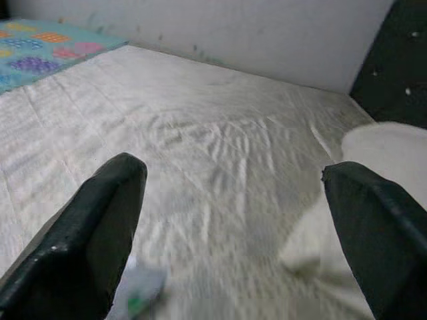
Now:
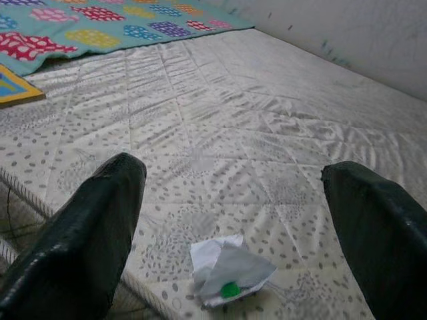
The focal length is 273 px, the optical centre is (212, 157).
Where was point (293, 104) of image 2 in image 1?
[174, 115]
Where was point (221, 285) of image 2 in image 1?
[125, 303]
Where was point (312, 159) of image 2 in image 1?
[195, 163]
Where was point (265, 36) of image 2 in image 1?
[139, 50]
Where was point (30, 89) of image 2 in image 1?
out of view
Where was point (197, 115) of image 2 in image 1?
[81, 155]
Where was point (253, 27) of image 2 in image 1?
[126, 43]
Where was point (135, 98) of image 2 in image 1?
[7, 155]
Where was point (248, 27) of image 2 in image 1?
[121, 44]
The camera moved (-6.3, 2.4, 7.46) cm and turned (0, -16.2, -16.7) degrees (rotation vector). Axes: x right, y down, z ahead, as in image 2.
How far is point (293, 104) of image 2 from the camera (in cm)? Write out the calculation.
In image 1: (174, 115)
Lens distortion: small
Without the rotation = (174, 115) rotated by (0, 16.2, 16.7) degrees = (264, 117)
Parallax in x = 264 − 293 = -29 px
Pixels from centre = 264 − 212 = 52 px
Depth = (focal length × move right − pixels from centre × move ahead) / parallax = (273 × (-6.3) − 52 × 7.46) / (-29) = (-1719.9 − 387.92) / (-29) = -2107.82 / (-29) = 72.7 cm
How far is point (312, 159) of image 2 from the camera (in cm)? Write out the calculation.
In image 1: (195, 163)
Lens distortion: small
Without the rotation = (195, 163) rotated by (0, 16.2, 16.7) degrees = (271, 169)
Parallax in x = 271 − 312 = -41 px
Pixels from centre = 271 − 212 = 59 px
Depth = (focal length × move right − pixels from centre × move ahead) / parallax = (273 × (-6.3) − 59 × 7.46) / (-41) = (-1719.9 − 440.14) / (-41) = -2160.04 / (-41) = 52.7 cm
